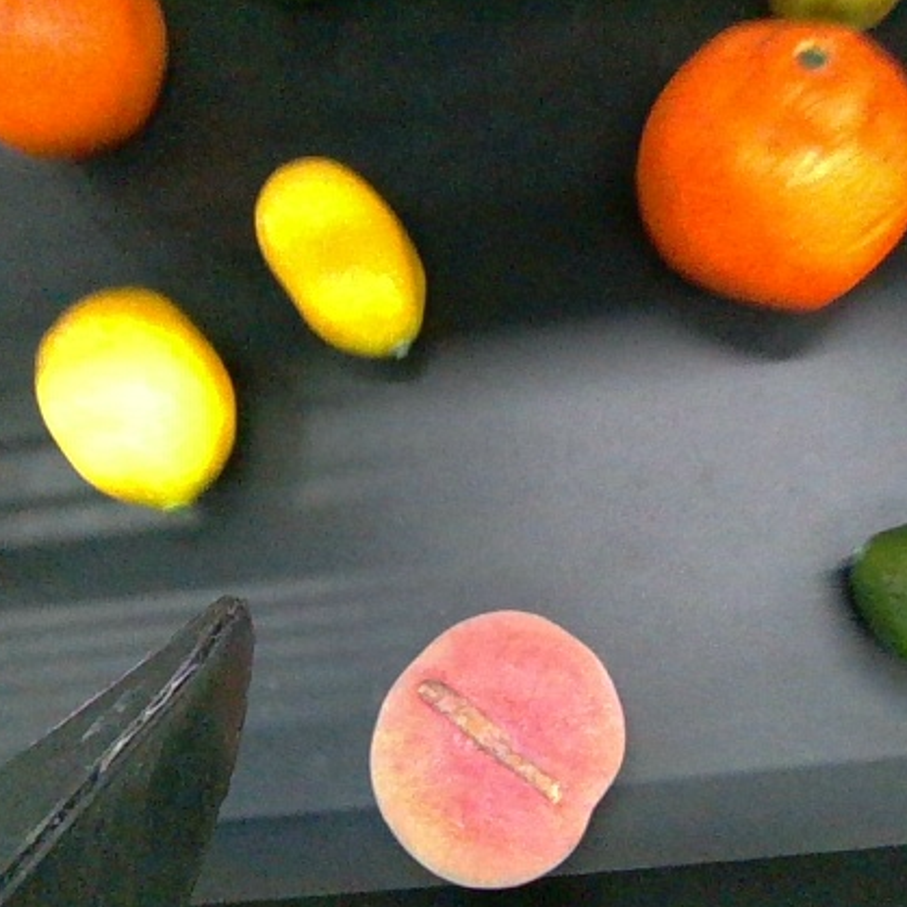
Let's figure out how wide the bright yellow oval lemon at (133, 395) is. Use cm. Approximately 8.0 centimeters.
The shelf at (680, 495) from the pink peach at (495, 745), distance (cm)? Straight line: 10.4 centimeters.
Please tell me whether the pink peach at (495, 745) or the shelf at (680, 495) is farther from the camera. The shelf sits farther back.
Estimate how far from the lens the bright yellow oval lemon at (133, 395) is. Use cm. The camera is 28.4 centimeters from the bright yellow oval lemon at (133, 395).
